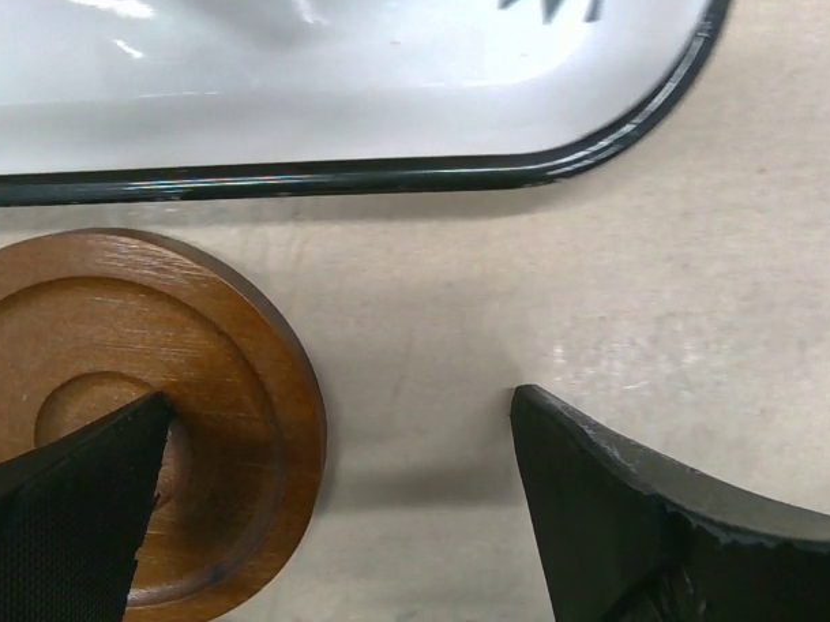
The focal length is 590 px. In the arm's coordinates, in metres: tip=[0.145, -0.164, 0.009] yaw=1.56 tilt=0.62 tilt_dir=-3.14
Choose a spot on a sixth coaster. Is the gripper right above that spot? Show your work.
Sixth coaster: at (63, 362)
Going straight down, the gripper lands at: (347, 391)
Error right in the image ≈ -0.071 m
Error up in the image ≈ 0.009 m
Image right, in the arm's axes = (cos(yaw), sin(yaw)) = (cos(1.56), sin(1.56)) = (0.011, 1.000)
Image up, in the arm's axes = (-sin(yaw), cos(yaw)) = (-1.000, 0.011)
Move = error right × image right + error up × image up = -0.071 × (0.011, 1.000) + 0.009 × (-1.000, 0.011) = (-0.010, -0.071) m
Goal = tip + move = (0.145, -0.164) + (-0.010, -0.071) = (0.135, -0.235) m
Length of the move = √((-0.010)² + (-0.071)²) = 0.072 m
Lined up (within 0.02 m)? 0.072 ≥ 0.02, so no
